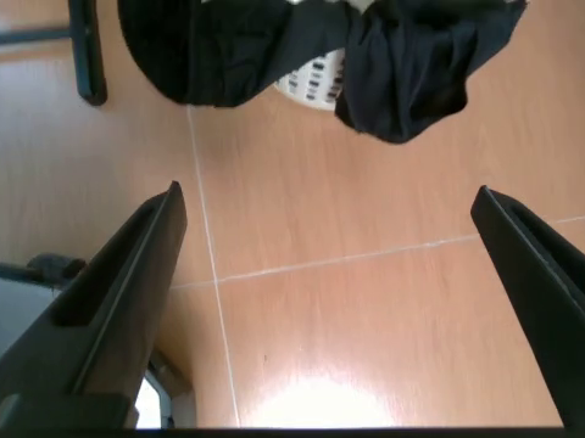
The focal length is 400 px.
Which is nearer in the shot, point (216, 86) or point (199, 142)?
point (216, 86)

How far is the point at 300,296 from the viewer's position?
70.1 centimetres

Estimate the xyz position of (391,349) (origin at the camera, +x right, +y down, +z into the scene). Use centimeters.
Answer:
(17.9, 23.4, 70.1)

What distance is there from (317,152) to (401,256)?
24.1 centimetres

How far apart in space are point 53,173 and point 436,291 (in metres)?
0.714

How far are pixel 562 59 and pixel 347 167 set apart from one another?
47.7 centimetres

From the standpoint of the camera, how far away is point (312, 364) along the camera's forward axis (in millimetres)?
695

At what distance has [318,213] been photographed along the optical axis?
71.0 centimetres

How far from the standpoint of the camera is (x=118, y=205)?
700mm

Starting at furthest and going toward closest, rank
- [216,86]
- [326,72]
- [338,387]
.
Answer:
1. [338,387]
2. [326,72]
3. [216,86]

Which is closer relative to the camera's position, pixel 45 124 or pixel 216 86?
pixel 216 86

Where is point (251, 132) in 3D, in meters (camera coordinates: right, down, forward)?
(-0.072, -0.157, 0.713)

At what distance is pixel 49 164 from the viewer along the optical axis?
69.9 centimetres

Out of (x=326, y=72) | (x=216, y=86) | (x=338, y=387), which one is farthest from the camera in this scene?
(x=338, y=387)

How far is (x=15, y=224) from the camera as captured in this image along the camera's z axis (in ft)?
2.269

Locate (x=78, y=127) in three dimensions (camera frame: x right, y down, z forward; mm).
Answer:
(-376, -163, 703)

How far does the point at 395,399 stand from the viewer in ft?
2.280

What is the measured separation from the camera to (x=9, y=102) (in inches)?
27.59

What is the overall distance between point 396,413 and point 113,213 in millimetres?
612

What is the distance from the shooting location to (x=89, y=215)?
69.7cm

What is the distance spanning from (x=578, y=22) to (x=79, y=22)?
930mm

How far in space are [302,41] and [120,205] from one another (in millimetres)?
476

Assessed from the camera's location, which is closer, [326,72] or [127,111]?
[326,72]
